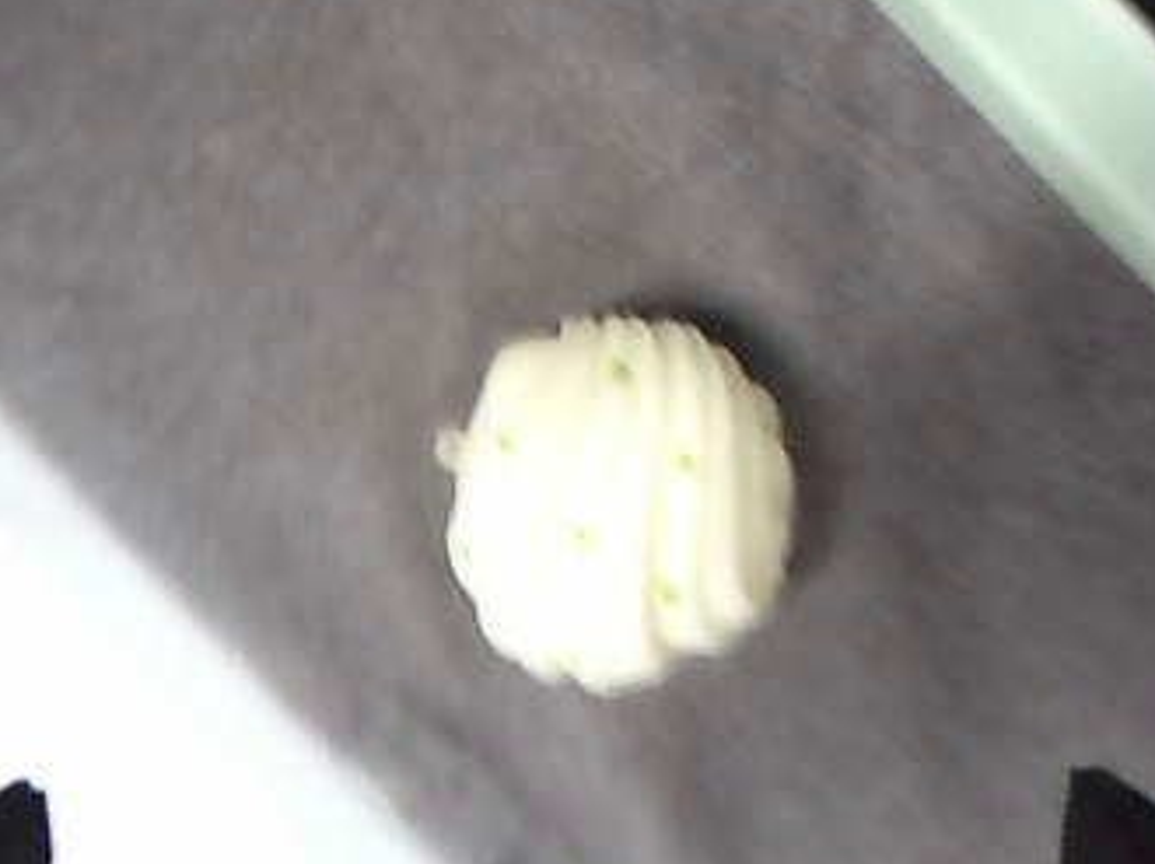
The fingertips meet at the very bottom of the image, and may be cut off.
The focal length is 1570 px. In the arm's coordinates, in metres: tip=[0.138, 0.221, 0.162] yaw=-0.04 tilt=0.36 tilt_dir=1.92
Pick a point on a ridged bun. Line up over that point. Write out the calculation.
Ridged bun: at (617, 498)
Going straight down, the gripper lands at: (667, 617)
Gap right in the image ≈ -0.007 m
Gap up in the image ≈ 0.018 m
Image right, in the arm's axes = (cos(yaw), sin(yaw)) = (cos(-0.04), sin(-0.04)) = (0.999, -0.040)
Image up, in the arm's axes = (-sin(yaw), cos(yaw)) = (0.040, 0.999)
Move = gap right × image right + gap up × image up = -0.007 × (0.999, -0.040) + 0.018 × (0.040, 0.999) = (-0.006, 0.018) m
Target = tip + move = (0.138, 0.221) + (-0.006, 0.018) = (0.132, 0.239) m
Distance to move = √((-0.006)² + 0.018²) = 0.019 m
Lined up before moving (within 0.02 m)? 0.019 < 0.02, so yes
